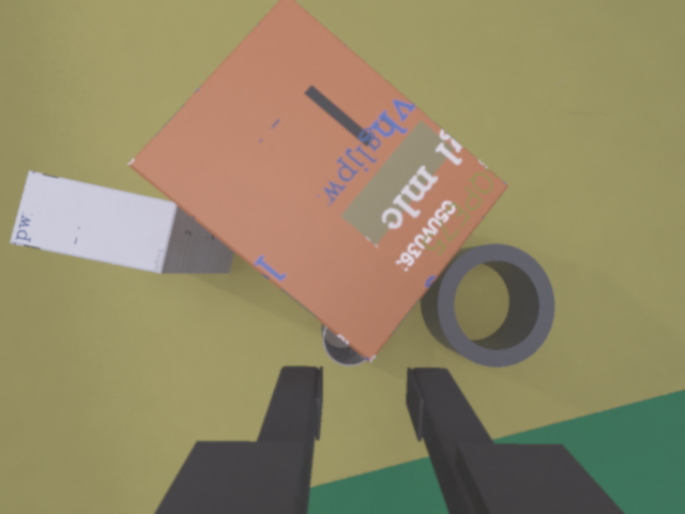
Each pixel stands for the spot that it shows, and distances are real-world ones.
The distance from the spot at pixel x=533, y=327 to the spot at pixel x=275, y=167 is 0.29 m.
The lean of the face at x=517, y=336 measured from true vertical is 1°.
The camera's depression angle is 84°.
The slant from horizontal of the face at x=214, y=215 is 0°.
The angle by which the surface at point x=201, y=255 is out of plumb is 0°.
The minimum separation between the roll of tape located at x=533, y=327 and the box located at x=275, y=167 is 0.06 m.
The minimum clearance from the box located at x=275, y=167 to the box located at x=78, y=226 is 0.01 m.
